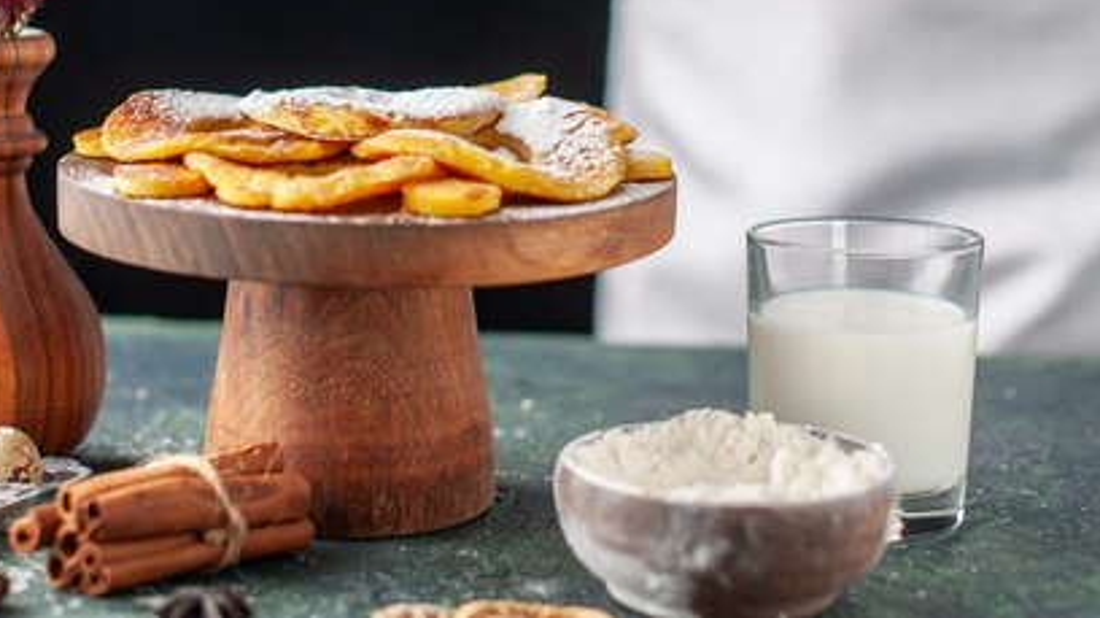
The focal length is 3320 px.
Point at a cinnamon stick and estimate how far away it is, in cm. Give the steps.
Position in the image: (192, 506)
Edge pixels: (76, 519), (308, 492)
Apparent span = sqrt((308 - 76)**2 + (519 - 492)**2) = 234 px
True span ~ 8.2 cm
Depth = focal length * true span / apparent span = 3320 * 8.2 / 234 = 116.3 cm
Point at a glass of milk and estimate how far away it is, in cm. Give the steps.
Position in the image: (872, 344)
Edge pixels: (807, 219), (961, 519)
Apparent span = sqrt((961 - 807)**2 + (519 - 219)**2) = 337 px
True span ~ 12.6 cm
Depth = focal length * true span / apparent span = 3320 * 12.6 / 337 = 124.1 cm
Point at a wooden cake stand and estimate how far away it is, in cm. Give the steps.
Position in the image: (362, 330)
Edge pixels: (60, 228), (653, 249)
Apparent span = sqrt((653 - 60)**2 + (249 - 228)**2) = 593 px
True span ~ 22.0 cm
Depth = focal length * true span / apparent span = 3320 * 22.0 / 593 = 123.2 cm
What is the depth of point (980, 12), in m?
1.71
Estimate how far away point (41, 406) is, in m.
1.29
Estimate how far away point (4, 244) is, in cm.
128.9
